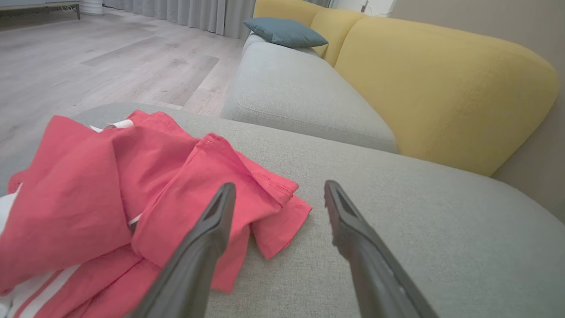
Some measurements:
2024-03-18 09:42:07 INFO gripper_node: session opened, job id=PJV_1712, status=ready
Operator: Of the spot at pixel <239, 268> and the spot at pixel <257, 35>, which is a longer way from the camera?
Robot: The spot at pixel <257, 35>.
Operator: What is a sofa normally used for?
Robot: Sitting or lounging
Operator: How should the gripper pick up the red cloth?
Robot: Pinch a raised fold gently and lift slowly so the cloth doesn't snag.
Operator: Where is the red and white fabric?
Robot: It is lying crumpled on the grey seat of the sofa.
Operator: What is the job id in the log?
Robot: PJV_1712
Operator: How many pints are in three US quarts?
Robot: 6 pints
